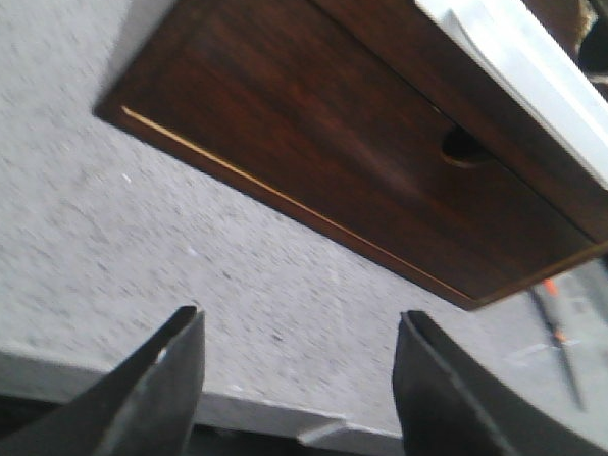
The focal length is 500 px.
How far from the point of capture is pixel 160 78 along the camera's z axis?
236 mm

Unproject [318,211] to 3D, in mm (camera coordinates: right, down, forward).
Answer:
(9, -10, 319)

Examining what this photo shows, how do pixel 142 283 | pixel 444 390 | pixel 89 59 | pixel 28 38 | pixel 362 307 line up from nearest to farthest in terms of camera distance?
pixel 444 390, pixel 142 283, pixel 28 38, pixel 89 59, pixel 362 307

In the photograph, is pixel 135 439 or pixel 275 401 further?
pixel 275 401

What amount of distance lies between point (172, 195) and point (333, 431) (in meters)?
0.152

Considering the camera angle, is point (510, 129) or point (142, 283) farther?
point (510, 129)

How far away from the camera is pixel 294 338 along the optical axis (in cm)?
27.5

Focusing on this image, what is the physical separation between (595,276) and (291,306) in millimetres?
744

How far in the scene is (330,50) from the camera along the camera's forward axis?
0.226 m

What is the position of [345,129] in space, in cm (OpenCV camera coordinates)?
(2.2, -5.2, 26.3)

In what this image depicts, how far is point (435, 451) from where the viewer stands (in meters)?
0.092

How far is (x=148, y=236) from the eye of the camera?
0.239m

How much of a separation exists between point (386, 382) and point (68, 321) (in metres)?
0.192

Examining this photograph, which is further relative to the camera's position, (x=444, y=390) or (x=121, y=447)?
(x=444, y=390)

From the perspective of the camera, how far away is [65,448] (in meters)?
0.063

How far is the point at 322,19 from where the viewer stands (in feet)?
0.700

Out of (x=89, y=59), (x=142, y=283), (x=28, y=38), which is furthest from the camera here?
(x=89, y=59)

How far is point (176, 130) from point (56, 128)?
2.21 inches

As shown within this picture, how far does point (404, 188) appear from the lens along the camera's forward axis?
30.2 cm

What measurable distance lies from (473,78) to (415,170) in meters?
0.066

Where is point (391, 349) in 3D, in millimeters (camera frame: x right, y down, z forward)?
(57, 78, 332)

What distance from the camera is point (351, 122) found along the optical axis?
0.854ft
